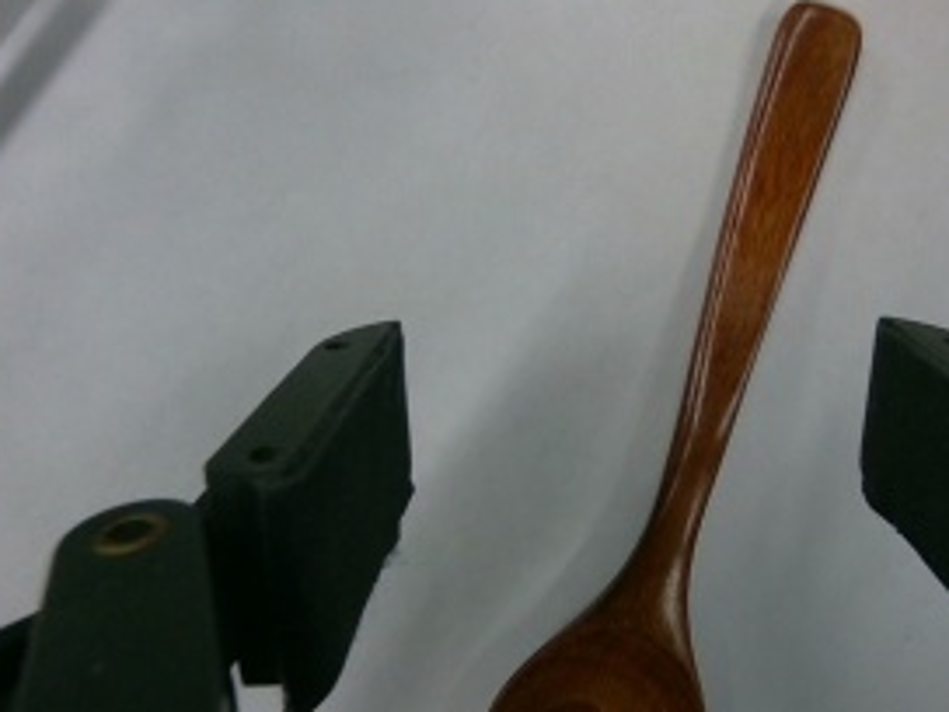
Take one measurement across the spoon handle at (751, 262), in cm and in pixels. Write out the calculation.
Physical span ≈ 11.5 cm
Endpoints: (650, 600), (827, 9)
Apparent span = sqrt((827 - 650)^2 + (600 - 9)^2) = 617 px
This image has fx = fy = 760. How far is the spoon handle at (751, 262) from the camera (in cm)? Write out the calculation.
Depth = focal length * physical span / apparent span = 760 * 11.5 / 617 = 14.2 cm
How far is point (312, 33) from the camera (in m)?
0.14
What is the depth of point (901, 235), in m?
0.15
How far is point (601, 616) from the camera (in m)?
0.14
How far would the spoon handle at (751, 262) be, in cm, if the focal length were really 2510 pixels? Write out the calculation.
Depth = focal length * physical span / apparent span = 2510 * 11.5 / 617 = 46.8 cm
